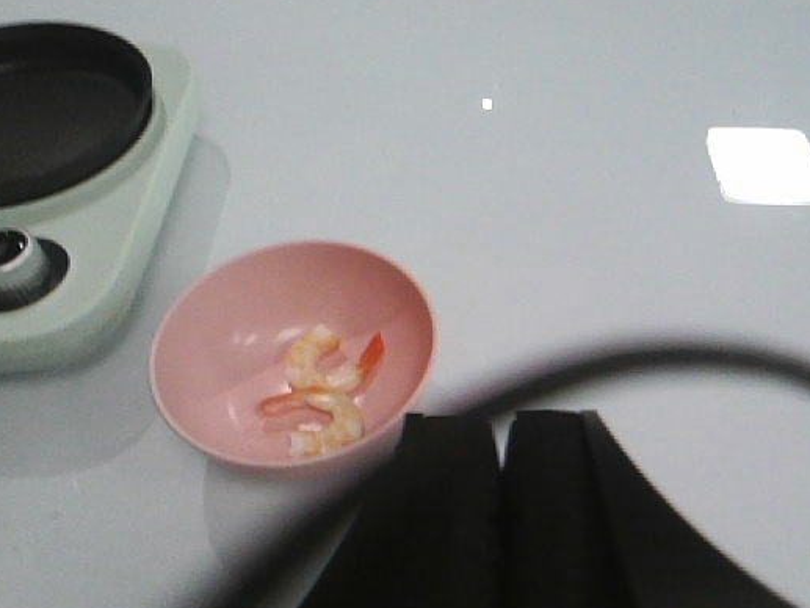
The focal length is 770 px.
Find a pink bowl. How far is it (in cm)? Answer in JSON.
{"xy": [226, 336], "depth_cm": 40.3}
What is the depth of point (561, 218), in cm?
51.6
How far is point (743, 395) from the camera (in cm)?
43.0
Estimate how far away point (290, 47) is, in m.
0.633
